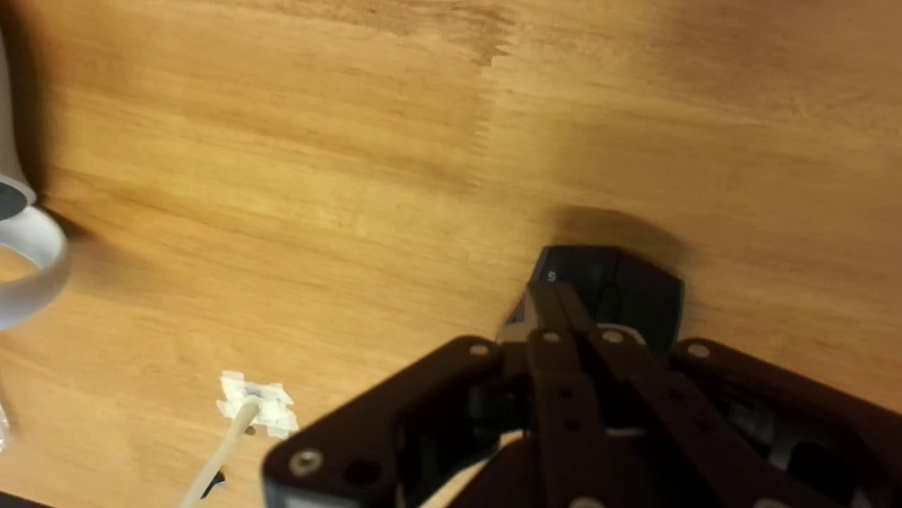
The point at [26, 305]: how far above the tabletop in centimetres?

It's 4.6 centimeters up.

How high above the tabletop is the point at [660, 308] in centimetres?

It's 1.9 centimeters up.

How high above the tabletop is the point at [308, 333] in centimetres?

Its height is 0.0 centimeters.

